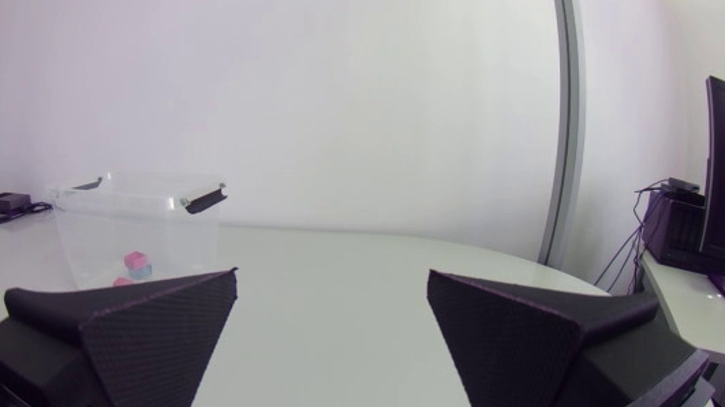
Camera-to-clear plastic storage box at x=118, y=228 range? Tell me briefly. Roughly 12.9 in.
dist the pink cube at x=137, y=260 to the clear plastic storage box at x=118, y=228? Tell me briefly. About 1.9 in, straight-line.
